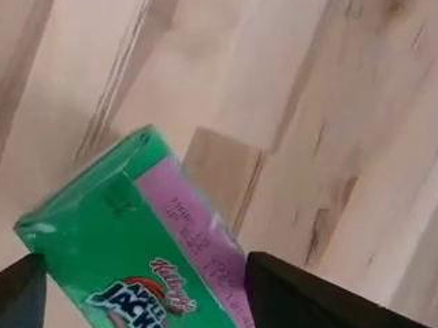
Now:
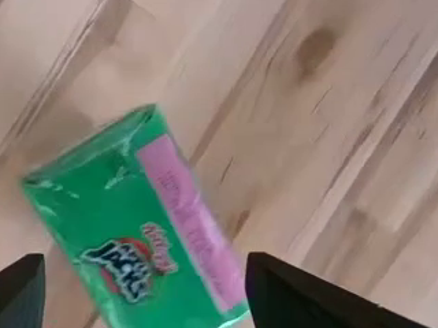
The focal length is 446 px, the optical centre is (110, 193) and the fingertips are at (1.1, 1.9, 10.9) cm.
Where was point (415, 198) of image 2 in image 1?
out of view
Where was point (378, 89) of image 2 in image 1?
out of view
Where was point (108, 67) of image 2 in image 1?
[169, 55]
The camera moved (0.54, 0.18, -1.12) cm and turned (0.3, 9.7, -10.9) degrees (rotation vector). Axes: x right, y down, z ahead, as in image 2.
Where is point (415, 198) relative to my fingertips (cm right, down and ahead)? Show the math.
In image 1: out of view, so can't triangulate
Depth ≈ 27.1 cm
Right of the camera ≈ 18.7 cm
Down from the camera ≈ 0.3 cm
From the fingertips = (right, down, depth) - fingertips = (18.7, 0.3, 27.1) - (1.1, 1.9, 10.9) = (17.6, -1.6, 16.2) cm
Is that point where the fingertips would close? no
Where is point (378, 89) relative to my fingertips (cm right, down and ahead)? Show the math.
In image 1: out of view, so can't triangulate
Depth ≈ 25.8 cm
Right of the camera ≈ 15.7 cm
Down from the camera ≈ -6.1 cm
From the fingertips = (right, down, depth) - fingertips = (15.7, -6.1, 25.8) - (1.1, 1.9, 10.9) = (14.6, -8.0, 14.9) cm
Is that point where the fingertips would close? no
